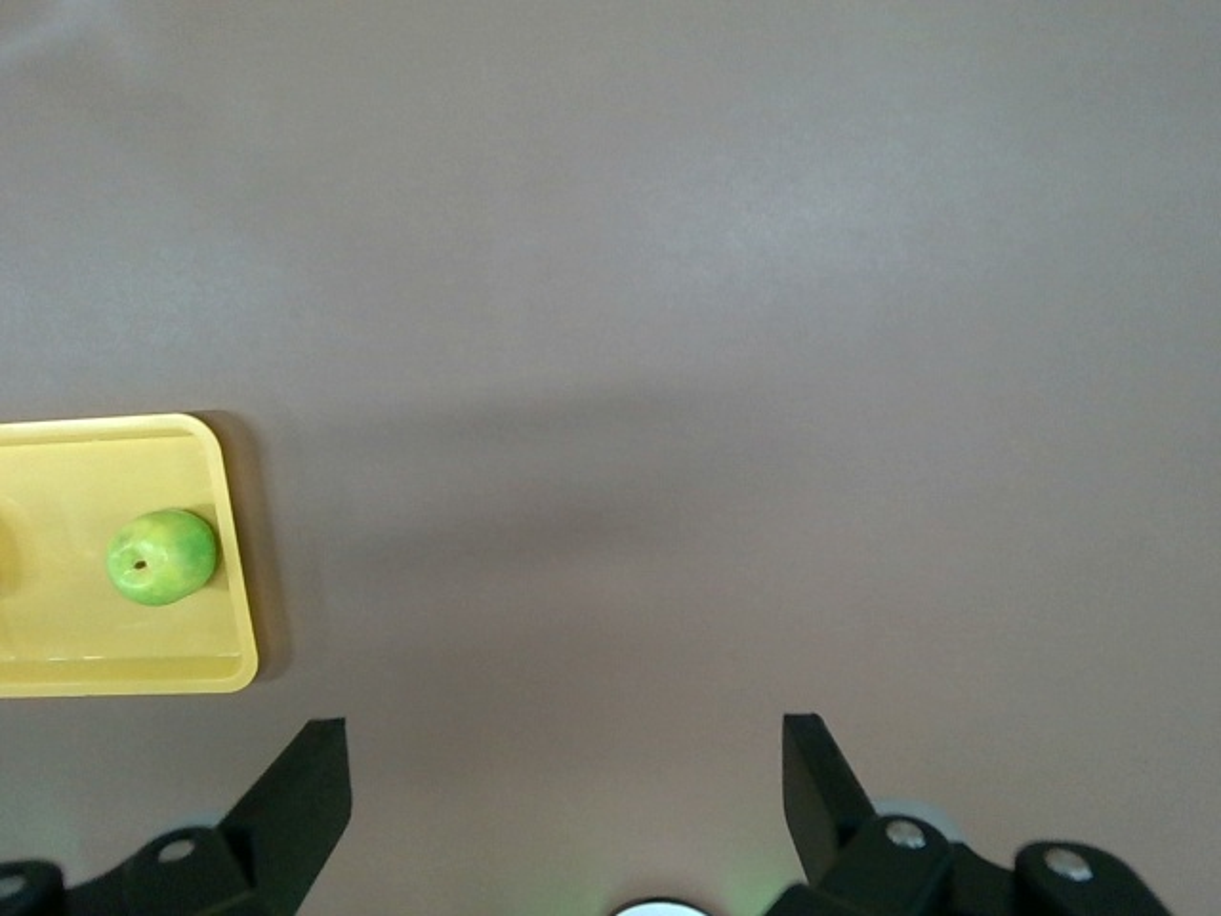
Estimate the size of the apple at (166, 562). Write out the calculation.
Real span ≈ 7.7 cm
Edges: (143, 516), (184, 598)
Span in the image = √((184 - 143)² + (598 - 516)²) = 92 px
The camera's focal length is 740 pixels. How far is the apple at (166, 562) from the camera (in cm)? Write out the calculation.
Depth = focal length · real span / span in the image = 740 · 7.7 / 92 = 61.9 cm
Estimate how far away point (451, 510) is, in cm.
65.5
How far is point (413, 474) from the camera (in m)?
0.651
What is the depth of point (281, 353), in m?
0.639
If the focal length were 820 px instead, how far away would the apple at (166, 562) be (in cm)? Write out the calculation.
Depth = focal length · real span / span in the image = 820 · 7.7 / 92 = 68.6 cm
